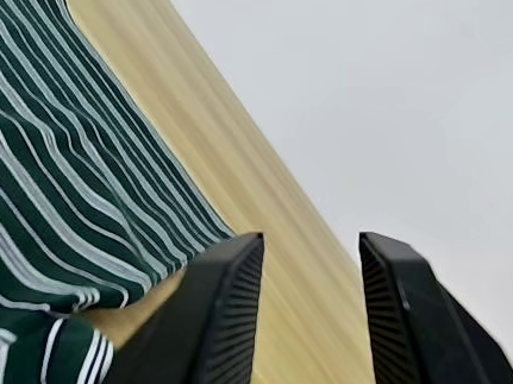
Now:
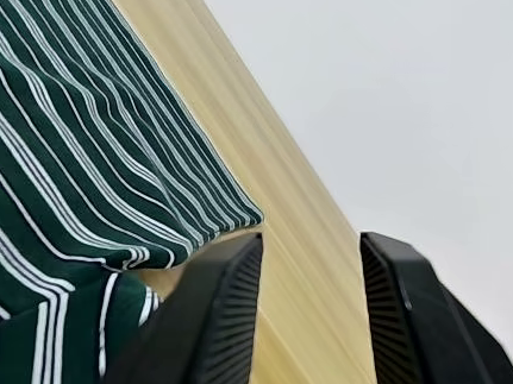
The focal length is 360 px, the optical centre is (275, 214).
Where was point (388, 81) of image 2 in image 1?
[360, 100]
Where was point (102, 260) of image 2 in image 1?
[47, 307]
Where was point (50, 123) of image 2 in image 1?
[3, 163]
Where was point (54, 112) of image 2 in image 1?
[8, 152]
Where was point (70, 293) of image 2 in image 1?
[11, 343]
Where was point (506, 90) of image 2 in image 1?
[474, 107]
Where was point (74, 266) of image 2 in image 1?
[17, 315]
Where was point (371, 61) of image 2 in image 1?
[343, 81]
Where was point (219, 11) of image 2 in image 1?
[193, 36]
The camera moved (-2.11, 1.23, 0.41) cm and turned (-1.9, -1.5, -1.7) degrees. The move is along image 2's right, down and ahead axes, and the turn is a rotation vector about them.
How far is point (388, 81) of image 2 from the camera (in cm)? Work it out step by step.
Match in image 1: (360, 100)
Lens distortion: small
With the camera's turn undone = (360, 100) rotated by (1.9, 1.5, 1.7) degrees = (375, 89)
Shift in x = 375 − 388 = -13 px
Pixels from centre = 375 − 275 = 100 px
Depth = (focal length × move right − pixels from centre × move ahead) / shift = (360 × (-2.11) − 100 × 0.41) / (-13) = (-759.6 − 41) / (-13) = -800.6 / (-13) = 61.6 cm
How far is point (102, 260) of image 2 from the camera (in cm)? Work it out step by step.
Match in image 1: (47, 307)
Lens distortion: small
With the camera's turn undone = (47, 307) rotated by (1.9, 1.5, 1.7) degrees = (59, 287)
Shift in x = 59 − 102 = -43 px
Pixels from centre = 59 − 275 = -216 px
Depth = (focal length × move right − pixels from centre × move ahead) / shift = (360 × (-2.11) − (-216) × 0.41) / (-43) = (-759.6 − (-88.56)) / (-43) = -671.04 / (-43) = 15.6 cm
